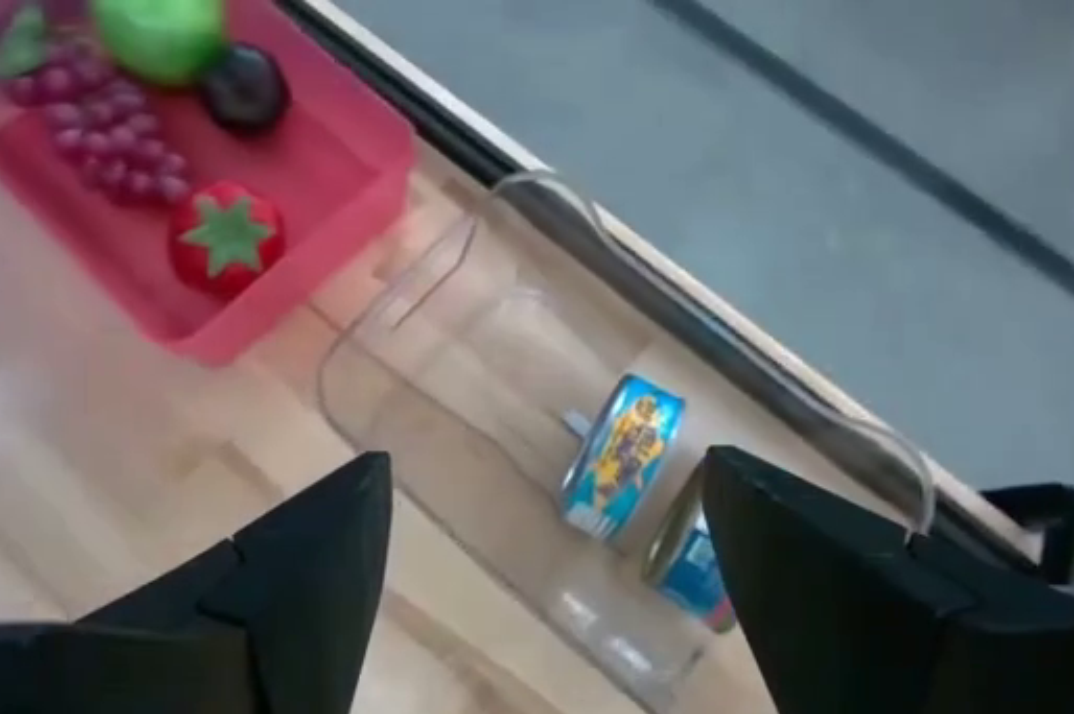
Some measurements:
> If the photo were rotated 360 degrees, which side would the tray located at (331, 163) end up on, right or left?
left
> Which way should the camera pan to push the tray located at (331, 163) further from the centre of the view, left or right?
right
